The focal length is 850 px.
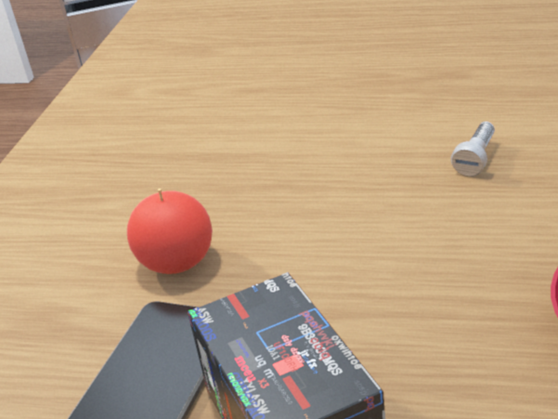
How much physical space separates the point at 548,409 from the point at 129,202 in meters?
0.421

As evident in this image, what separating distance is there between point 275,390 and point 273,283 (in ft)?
0.304

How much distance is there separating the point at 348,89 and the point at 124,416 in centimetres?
47.9

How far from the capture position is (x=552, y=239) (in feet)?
2.186

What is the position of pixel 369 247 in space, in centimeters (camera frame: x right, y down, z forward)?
(7.4, 3.1, 68.6)

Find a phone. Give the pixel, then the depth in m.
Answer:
[134, 401], 0.567 m

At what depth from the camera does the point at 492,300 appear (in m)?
0.617

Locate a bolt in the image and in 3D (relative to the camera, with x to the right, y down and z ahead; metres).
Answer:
(473, 151), at (0.168, -0.050, 0.734)

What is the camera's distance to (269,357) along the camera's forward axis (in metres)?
0.492

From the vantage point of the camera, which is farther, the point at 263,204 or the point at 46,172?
the point at 46,172

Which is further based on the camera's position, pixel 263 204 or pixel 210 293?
pixel 263 204

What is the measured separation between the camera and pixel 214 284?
67.2 centimetres

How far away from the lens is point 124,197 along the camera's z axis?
2.601 feet

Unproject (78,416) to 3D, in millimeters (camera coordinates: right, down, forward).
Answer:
(-133, 137, 563)

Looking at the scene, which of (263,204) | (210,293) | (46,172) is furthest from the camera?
(46,172)

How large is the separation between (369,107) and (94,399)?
442 millimetres

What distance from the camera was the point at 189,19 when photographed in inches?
44.62

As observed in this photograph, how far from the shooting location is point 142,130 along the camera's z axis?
89.5cm

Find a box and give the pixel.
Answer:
(291, 395)

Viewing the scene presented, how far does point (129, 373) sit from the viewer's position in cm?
59.0
